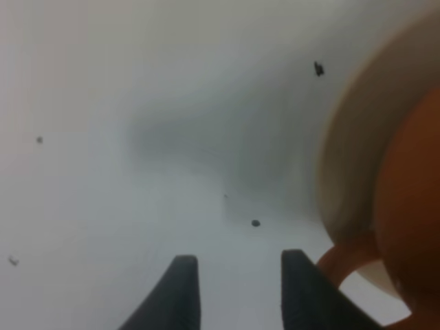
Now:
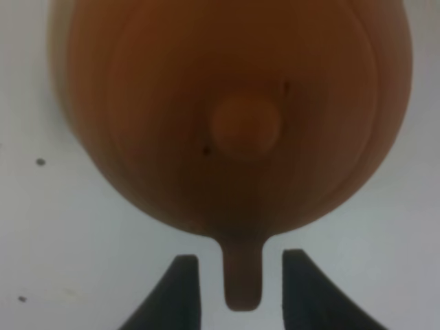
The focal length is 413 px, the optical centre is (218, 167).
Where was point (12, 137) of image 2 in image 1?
[229, 195]
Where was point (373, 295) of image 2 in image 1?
out of view
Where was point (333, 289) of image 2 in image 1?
on the gripper
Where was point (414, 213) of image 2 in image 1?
out of view
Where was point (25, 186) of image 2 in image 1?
[220, 241]
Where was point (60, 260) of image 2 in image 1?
[220, 318]
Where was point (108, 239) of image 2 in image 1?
[274, 314]
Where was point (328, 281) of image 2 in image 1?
on the gripper
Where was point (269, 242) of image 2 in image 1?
out of view
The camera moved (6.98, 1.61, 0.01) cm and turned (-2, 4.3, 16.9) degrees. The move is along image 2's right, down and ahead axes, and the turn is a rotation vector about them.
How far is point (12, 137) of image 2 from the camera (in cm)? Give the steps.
Match in image 1: (229, 195)
Lens distortion: small
With the camera's turn undone = (229, 195) rotated by (2, -4.3, -16.9) degrees = (204, 181)
Disparity in x = 204 - 12 = 192 px
Pixels from centre = 204 - 218 = -14 px
Depth = (focal length · move right - pixels from centre · move ahead) / disparity = (413 · 6.98 - (-14) · 0.01) / 192 = (2882.74 - (-0.14)) / 192 = 2882.88 / 192 = 15.0 cm
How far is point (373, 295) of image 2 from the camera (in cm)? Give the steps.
Match in image 1: out of view, so can't triangulate
Depth ≈ 18.5 cm
